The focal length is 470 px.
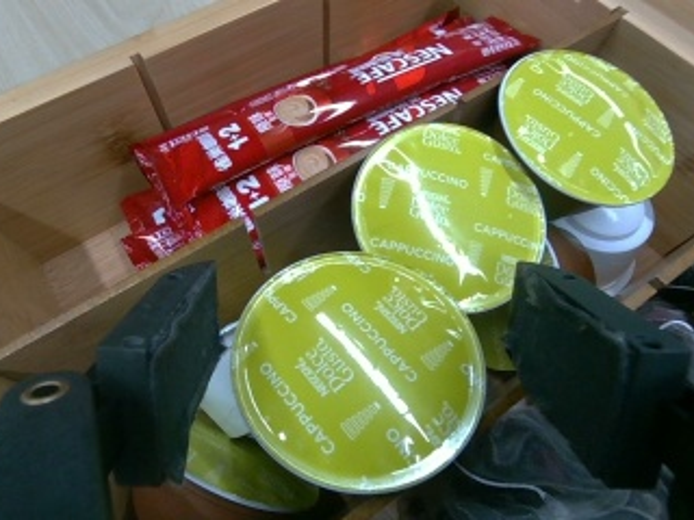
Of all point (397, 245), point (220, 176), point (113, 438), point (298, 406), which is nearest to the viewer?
point (113, 438)

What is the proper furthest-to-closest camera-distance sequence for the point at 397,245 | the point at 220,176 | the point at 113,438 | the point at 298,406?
the point at 220,176 > the point at 397,245 > the point at 298,406 > the point at 113,438

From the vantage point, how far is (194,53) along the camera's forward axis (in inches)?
5.91

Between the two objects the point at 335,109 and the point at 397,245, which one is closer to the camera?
the point at 397,245

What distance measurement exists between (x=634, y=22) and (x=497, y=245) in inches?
3.71

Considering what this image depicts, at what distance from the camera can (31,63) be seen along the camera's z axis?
241mm

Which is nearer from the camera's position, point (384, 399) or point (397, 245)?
point (384, 399)

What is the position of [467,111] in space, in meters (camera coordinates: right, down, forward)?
(0.035, -0.044, 0.141)

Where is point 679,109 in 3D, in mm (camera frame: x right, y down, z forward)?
(106, -48, 155)

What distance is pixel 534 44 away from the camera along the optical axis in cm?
18.3

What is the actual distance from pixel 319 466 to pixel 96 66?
0.432ft

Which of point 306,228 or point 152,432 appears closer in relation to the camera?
point 152,432

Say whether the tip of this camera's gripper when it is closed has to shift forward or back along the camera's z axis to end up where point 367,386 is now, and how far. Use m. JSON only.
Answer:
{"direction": "back", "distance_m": 0.019}

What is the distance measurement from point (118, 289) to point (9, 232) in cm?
8.6

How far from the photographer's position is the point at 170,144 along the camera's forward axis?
0.16 m

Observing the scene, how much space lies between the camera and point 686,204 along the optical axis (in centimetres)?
16.8

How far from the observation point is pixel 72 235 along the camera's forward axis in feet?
0.59

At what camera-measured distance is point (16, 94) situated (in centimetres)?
13.3

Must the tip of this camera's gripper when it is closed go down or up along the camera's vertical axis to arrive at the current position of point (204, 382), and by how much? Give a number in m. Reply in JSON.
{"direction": "down", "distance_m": 0.017}

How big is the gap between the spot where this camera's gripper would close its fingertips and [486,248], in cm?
3.6

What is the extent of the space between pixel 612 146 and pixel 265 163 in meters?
0.10

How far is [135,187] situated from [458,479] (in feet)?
0.49

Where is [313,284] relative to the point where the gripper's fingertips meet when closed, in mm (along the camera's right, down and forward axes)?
(-10, -1, -7)

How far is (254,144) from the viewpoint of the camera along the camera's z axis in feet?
0.49

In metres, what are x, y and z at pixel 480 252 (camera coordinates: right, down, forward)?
(0.034, -0.002, 0.124)

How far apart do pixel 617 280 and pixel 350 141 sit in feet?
0.35

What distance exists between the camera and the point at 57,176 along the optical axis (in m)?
0.15
